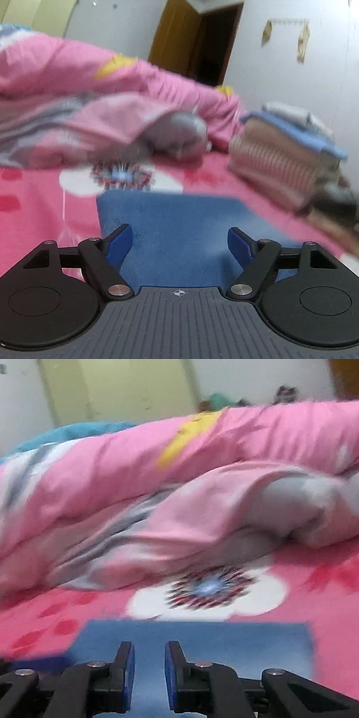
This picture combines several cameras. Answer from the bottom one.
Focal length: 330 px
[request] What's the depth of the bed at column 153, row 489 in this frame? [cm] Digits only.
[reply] 59.7
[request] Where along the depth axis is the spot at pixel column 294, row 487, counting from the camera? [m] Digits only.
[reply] 0.452
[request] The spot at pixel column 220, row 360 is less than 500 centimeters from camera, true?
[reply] yes
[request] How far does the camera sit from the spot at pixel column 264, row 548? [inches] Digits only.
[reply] 21.7
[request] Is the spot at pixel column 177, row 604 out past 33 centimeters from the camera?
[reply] yes
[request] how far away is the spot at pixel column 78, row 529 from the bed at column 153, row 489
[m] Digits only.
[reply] 0.162
